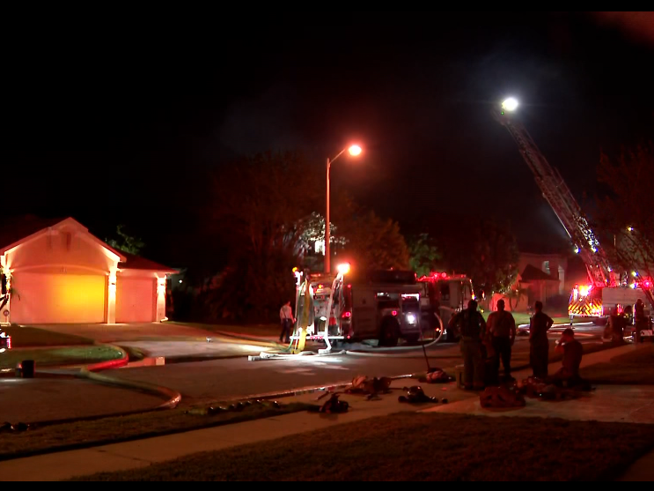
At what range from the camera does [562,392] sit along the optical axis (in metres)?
12.5

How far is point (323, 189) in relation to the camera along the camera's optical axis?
3641 cm

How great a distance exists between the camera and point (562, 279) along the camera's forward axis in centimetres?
7417

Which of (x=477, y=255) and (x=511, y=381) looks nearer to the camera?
(x=511, y=381)

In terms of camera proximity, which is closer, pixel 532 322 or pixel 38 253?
pixel 532 322

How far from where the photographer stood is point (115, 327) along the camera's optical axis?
29.7 metres

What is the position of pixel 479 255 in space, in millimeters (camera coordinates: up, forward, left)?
(-697, 56239, -10949)

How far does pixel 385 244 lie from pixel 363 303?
18.4 metres

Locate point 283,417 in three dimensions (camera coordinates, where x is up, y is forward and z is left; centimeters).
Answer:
(-242, 1098, 61)

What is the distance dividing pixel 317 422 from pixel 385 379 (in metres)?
3.23

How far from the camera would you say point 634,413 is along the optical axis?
10943 mm

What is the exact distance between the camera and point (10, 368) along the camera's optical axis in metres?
16.2

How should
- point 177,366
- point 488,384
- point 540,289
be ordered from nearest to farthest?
1. point 488,384
2. point 177,366
3. point 540,289

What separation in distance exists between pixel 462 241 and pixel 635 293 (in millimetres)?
21651

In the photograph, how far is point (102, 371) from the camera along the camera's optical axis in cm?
1619

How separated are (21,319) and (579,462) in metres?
25.7

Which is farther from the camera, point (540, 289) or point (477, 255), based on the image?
point (540, 289)

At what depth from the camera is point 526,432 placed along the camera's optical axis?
9.05 metres

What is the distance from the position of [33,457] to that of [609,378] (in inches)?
432

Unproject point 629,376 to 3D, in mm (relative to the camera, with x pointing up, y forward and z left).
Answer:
(-2547, 15217, -5880)

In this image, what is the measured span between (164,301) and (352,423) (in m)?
25.6

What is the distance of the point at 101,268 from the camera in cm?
3138

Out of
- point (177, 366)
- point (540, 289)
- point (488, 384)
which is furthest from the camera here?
point (540, 289)
